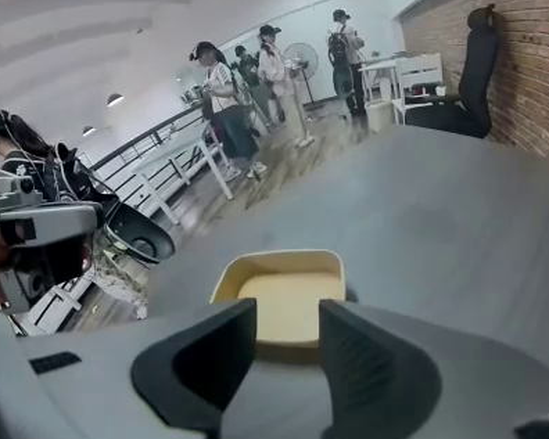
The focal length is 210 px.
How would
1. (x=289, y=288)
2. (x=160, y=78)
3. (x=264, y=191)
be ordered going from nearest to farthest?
(x=289, y=288), (x=264, y=191), (x=160, y=78)

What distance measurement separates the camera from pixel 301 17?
2.887 metres

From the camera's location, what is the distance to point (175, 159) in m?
2.922

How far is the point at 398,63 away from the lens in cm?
120.1

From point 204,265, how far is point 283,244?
16.2 cm

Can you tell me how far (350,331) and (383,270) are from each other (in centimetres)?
20.3

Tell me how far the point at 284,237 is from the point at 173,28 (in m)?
5.182

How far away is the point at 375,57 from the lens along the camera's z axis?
3127 millimetres

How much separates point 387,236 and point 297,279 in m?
0.147

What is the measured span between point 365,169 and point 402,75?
1515 millimetres

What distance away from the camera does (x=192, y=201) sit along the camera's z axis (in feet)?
8.509

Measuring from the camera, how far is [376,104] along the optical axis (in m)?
1.877

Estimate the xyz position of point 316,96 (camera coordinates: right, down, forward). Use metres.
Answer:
(0.874, -2.597, 3.886)

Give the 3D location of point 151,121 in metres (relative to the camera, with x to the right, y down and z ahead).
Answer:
(-2.836, -2.177, 4.097)

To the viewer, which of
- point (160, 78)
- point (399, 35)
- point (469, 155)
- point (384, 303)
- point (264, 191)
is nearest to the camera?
point (384, 303)

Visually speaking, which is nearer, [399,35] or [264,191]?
[264,191]

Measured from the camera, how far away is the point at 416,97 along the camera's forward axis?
1.267m

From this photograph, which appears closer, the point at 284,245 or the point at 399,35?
the point at 284,245

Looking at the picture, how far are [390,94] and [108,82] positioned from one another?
5493mm

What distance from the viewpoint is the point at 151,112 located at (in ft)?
13.104

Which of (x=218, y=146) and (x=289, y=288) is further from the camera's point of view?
(x=218, y=146)

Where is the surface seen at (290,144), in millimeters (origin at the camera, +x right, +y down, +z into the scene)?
(227, -1090, 2902)

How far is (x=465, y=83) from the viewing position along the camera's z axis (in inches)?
35.01
